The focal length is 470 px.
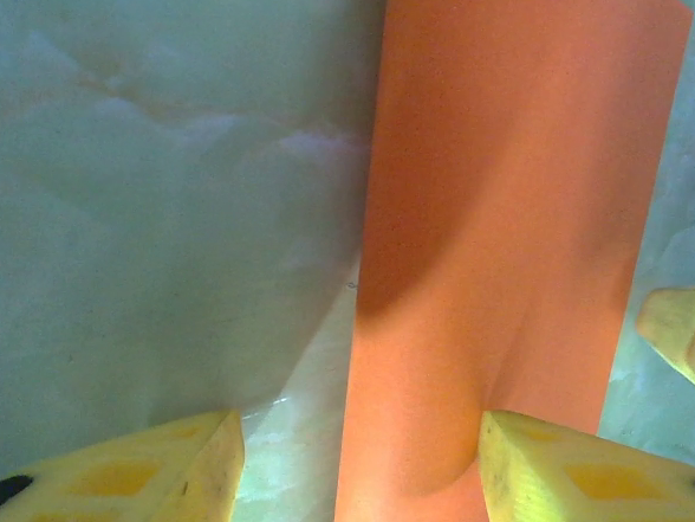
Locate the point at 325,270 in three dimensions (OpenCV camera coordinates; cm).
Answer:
(-0.5, 0.2, 9.7)

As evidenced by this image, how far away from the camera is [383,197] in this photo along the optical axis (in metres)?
0.094

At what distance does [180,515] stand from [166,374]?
2.7 cm

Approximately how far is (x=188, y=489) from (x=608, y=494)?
0.062m

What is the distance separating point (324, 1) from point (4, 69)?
0.170 feet

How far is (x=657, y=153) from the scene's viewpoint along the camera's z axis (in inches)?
5.77

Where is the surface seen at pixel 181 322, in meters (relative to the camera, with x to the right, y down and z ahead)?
(-0.030, 0.011, 0.085)

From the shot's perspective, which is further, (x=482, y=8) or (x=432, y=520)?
(x=432, y=520)

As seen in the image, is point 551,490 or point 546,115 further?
point 546,115

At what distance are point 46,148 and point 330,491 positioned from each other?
94 millimetres

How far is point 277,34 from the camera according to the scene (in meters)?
0.081

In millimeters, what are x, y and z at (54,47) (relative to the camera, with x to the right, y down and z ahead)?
(-42, -30, 66)

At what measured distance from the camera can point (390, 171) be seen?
93 millimetres

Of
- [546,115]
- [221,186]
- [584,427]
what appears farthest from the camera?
[584,427]

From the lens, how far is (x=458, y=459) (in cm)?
11.4

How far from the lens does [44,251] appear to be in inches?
2.81

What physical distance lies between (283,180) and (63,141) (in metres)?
0.036

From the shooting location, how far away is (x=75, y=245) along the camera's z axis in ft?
0.240

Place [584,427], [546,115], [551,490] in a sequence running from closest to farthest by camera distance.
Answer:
[551,490]
[546,115]
[584,427]

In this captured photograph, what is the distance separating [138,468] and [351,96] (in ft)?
0.244

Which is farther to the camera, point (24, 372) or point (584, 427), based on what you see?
point (584, 427)

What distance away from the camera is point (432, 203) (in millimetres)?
98

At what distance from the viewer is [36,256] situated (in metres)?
0.071
